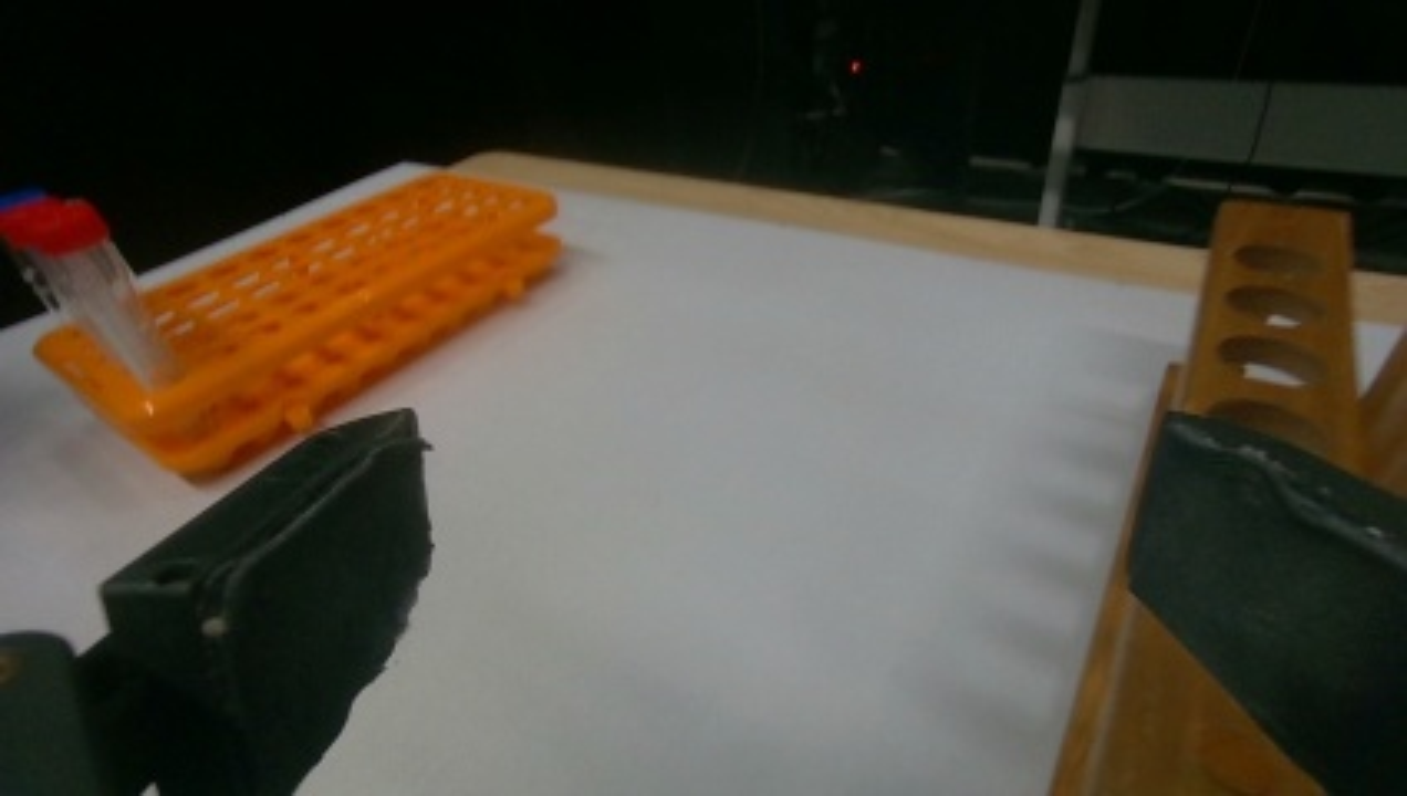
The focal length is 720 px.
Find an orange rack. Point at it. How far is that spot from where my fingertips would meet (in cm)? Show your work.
Where the fingertips would meet: pixel (759, 452), depth ≈ 11.2 cm
Orange rack: pixel (320, 306), depth ≈ 35.0 cm
Forward = object depth − fingertip depth = 35.0 − 11.2 = 23.8 cm
Right of the fingertips ≈ -19.5 cm
Down from the fingertips ≈ -5.3 cm
Total distance = √(forward² + right² + down²) = √(23.8² + (-19.5)² + (-5.3)²) = 31.2 cm
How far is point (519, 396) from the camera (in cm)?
34.9
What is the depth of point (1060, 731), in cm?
19.6
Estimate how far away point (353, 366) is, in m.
0.350
